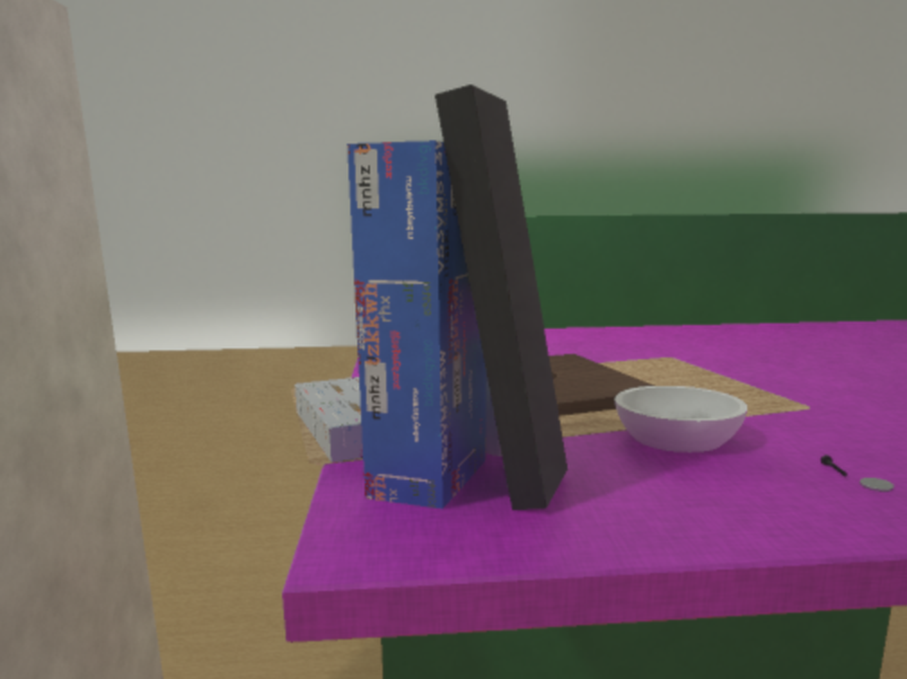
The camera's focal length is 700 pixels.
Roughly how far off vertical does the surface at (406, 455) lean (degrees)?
0
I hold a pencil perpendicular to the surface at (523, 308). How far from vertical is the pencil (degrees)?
79
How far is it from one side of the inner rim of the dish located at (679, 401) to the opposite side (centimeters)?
8.4
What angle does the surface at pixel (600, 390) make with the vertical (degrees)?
88
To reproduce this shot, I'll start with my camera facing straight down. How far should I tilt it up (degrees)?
79
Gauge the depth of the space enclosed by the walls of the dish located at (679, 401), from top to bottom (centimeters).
2.2
